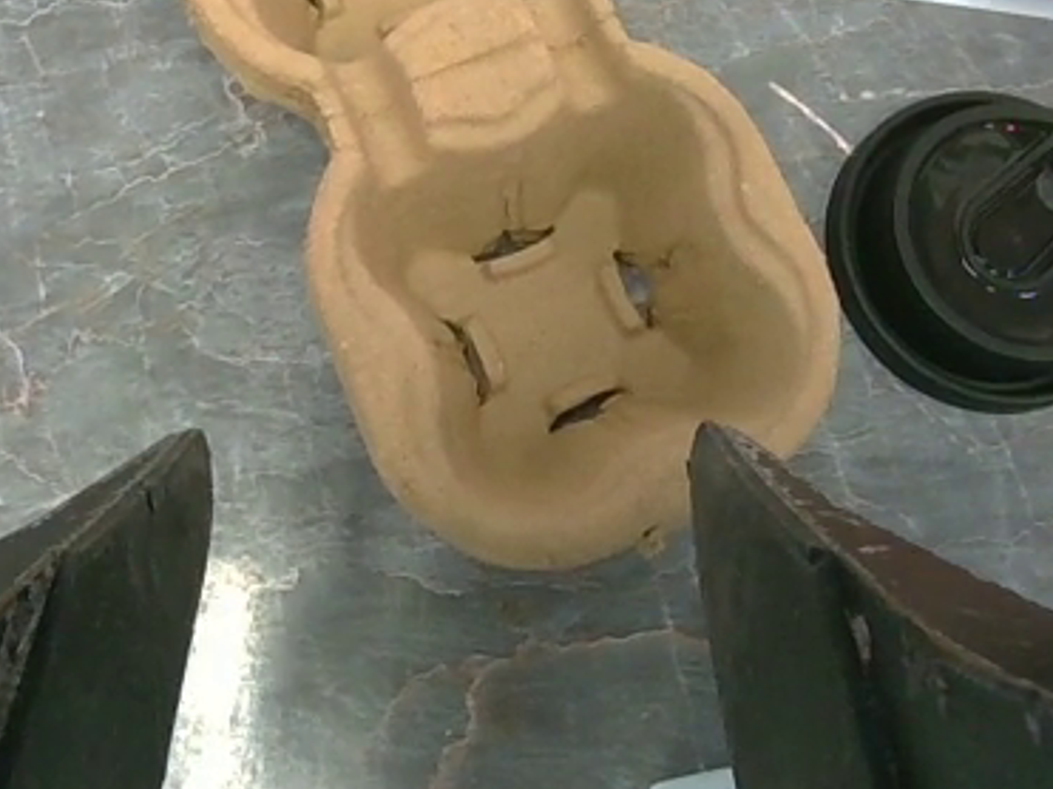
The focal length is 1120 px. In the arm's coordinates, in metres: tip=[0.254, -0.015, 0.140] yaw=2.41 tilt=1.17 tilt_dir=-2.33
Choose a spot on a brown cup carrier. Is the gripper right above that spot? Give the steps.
Brown cup carrier: at (569, 265)
Going straight down, the gripper lands at: (429, 521)
Offset right in the image ≈ 0.035 m
Offset up in the image ≈ 0.067 m
Image right, in the arm's axes = (cos(yaw), sin(yaw)) = (cos(2.41), sin(2.41)) = (-0.744, 0.668)
Image up, in the arm's axes = (-sin(yaw), cos(yaw)) = (-0.668, -0.744)
Move = offset right * image right + offset up * image up = 0.035 * (-0.744, 0.668) + 0.067 * (-0.668, -0.744) = (-0.071, -0.026) m
Target = tip + move = (0.254, -0.015) + (-0.071, -0.026) = (0.183, -0.041) m
Length of the move = sqrt((-0.071)^2 + (-0.026)^2) = 0.076 m
Lined up (within 0.02 m)? 0.076 >= 0.02, so no
